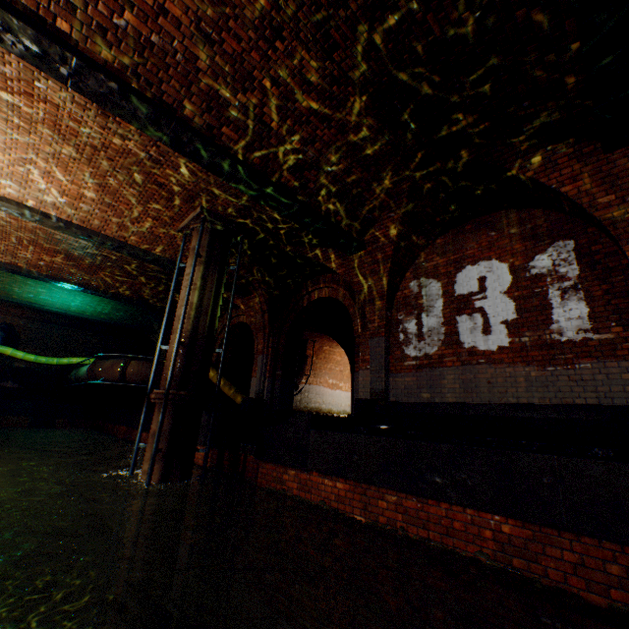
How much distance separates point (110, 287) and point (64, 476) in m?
11.5

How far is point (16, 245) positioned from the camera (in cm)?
988

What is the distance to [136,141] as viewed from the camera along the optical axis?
18.1 feet

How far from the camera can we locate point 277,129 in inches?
202

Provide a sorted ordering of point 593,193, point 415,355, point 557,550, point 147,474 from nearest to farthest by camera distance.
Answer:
point 557,550 → point 593,193 → point 147,474 → point 415,355

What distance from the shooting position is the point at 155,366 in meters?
7.22

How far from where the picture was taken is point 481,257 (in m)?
6.83

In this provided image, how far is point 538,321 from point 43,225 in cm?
1131

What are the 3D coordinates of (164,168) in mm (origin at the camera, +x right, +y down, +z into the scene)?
(-2960, -2882, 6211)

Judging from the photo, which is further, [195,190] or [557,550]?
[195,190]

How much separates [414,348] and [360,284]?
2.21 meters

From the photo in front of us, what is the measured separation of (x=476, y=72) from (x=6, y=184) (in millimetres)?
9197

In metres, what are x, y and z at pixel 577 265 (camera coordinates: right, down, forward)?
(4.64, -0.86, 5.55)

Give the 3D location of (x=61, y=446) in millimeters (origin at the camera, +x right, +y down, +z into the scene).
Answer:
(-13277, 6935, 16500)

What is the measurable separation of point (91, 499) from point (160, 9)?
18569mm

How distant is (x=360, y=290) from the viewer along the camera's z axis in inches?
334

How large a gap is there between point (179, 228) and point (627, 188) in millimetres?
9028

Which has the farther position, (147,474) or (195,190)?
(195,190)

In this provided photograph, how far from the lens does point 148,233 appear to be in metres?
8.45

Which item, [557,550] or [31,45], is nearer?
[557,550]

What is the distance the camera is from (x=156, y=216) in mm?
7922

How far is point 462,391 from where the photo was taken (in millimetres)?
6367

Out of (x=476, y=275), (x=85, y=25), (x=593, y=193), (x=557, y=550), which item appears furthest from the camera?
(x=476, y=275)
